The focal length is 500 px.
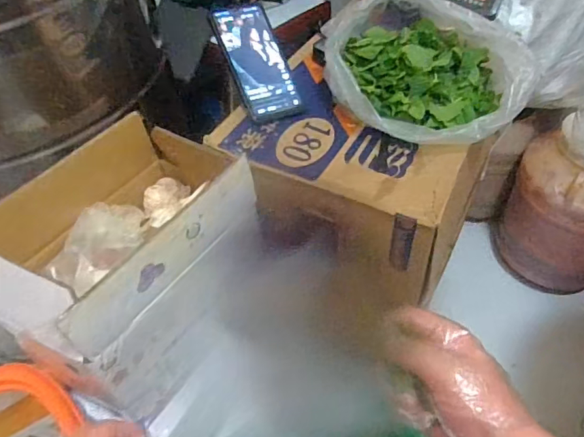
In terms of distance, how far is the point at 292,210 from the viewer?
2.057ft

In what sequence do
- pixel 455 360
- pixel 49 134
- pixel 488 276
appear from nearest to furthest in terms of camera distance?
1. pixel 455 360
2. pixel 49 134
3. pixel 488 276

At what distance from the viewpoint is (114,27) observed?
65.8cm

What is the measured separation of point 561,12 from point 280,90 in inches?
19.54

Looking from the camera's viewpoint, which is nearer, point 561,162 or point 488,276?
point 561,162

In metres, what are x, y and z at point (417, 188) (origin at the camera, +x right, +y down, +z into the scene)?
(0.149, -0.036, 0.571)

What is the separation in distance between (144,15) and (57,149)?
0.683ft

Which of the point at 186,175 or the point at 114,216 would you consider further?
the point at 186,175

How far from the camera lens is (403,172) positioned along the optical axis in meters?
0.596

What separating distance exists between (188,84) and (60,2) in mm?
365

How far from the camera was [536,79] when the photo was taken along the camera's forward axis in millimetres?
840

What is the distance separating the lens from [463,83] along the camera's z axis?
0.617 metres

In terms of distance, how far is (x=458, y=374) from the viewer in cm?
35.1

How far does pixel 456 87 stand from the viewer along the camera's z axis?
62.2 centimetres

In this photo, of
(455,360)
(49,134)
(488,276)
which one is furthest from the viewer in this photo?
(488,276)

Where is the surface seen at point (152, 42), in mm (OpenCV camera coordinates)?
(-188, -245, 715)

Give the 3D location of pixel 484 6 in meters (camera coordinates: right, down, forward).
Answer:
(0.303, -0.336, 0.736)

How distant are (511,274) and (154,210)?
822 millimetres

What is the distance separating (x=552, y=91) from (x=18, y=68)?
0.847m

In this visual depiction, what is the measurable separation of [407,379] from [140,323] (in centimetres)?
28.9

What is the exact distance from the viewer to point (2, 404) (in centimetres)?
70.4

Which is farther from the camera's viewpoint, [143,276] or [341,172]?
[341,172]

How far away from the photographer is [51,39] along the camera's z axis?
2.030ft
